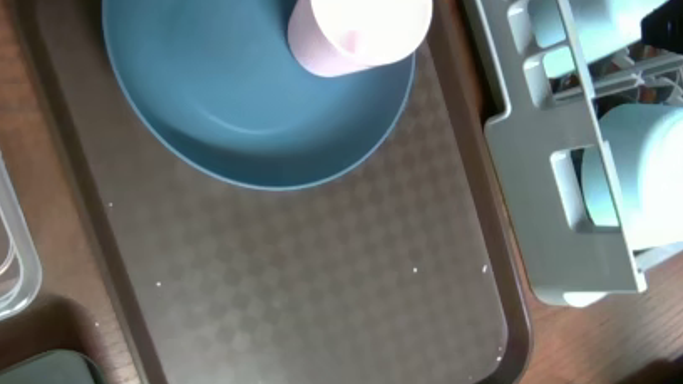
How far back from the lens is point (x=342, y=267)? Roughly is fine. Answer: 40 cm from the camera.
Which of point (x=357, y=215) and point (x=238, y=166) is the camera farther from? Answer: It would be point (x=357, y=215).
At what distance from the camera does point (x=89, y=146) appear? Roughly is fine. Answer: I'd say 34 cm.
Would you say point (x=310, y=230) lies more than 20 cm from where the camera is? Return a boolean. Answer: true
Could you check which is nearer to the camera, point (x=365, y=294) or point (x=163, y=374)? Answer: That would be point (x=163, y=374).
